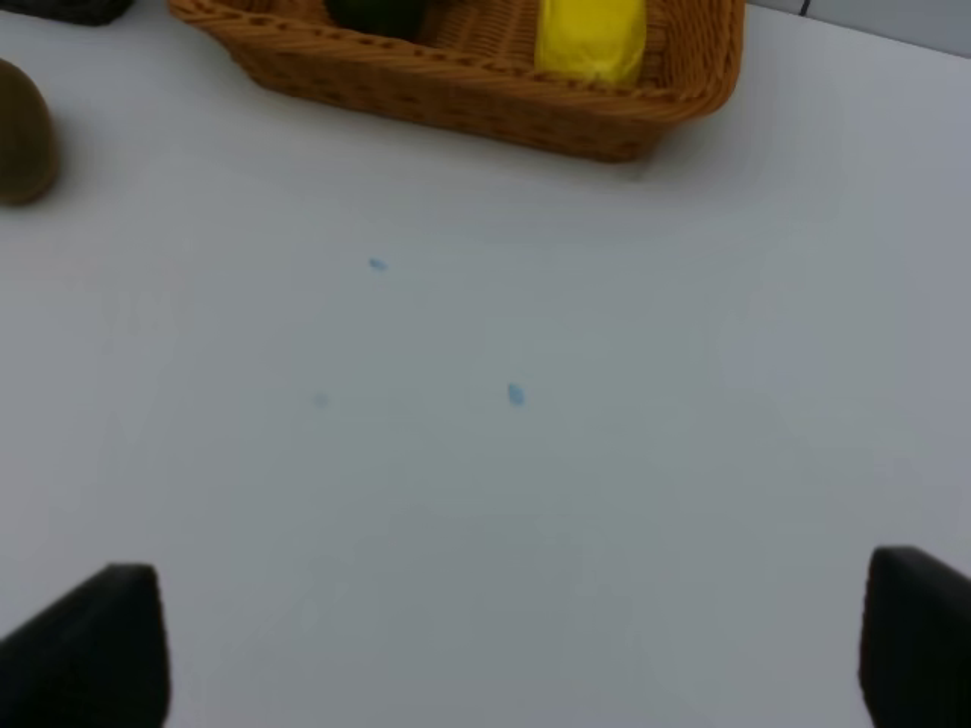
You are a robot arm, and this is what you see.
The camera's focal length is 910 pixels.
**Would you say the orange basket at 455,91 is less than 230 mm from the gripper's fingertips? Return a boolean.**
False

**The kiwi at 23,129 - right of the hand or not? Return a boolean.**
False

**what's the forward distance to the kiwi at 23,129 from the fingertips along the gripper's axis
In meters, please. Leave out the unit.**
0.366

